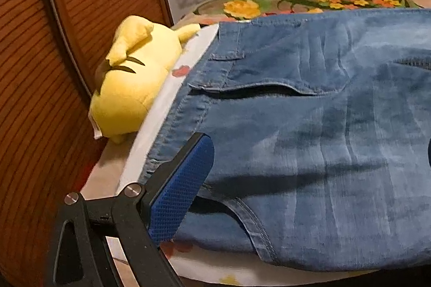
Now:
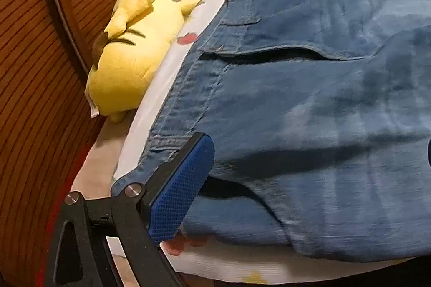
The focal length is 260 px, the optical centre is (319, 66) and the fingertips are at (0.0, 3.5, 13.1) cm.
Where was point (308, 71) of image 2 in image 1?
[279, 107]
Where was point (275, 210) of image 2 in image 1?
[244, 224]
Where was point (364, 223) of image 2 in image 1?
[316, 238]
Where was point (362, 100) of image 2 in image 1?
[323, 134]
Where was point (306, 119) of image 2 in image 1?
[271, 150]
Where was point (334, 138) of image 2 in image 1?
[295, 166]
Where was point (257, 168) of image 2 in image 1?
[231, 190]
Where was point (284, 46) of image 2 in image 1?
[262, 83]
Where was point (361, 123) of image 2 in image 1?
[320, 154]
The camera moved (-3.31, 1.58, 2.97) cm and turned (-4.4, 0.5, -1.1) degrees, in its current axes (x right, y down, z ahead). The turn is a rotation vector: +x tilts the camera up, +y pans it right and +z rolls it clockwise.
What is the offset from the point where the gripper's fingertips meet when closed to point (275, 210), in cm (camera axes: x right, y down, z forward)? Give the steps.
In image 1: (244, 224)
Lens distortion: too large to triangulate
Estimated depth ≈ 14.2 cm
Right of the camera ≈ -2.8 cm
Down from the camera ≈ 9.0 cm
From the fingertips = (right, down, depth) − fingertips = (-2.8, 9.0, 14.2) − (0.0, 3.5, 13.1) = (-2.8, 5.5, 1.1) cm
Would closing now pinch that exact spot? no
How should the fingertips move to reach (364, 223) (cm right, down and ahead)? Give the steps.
In image 1: (316, 238)
Lens distortion: too large to triangulate
Estimated depth ≈ 13.7 cm
Right of the camera ≈ 2.8 cm
Down from the camera ≈ 9.7 cm
From the fingertips = (right, down, depth) − fingertips = (2.8, 9.7, 13.7) − (0.0, 3.5, 13.1) = (2.8, 6.2, 0.6) cm
Would closing now pinch that exact spot? no
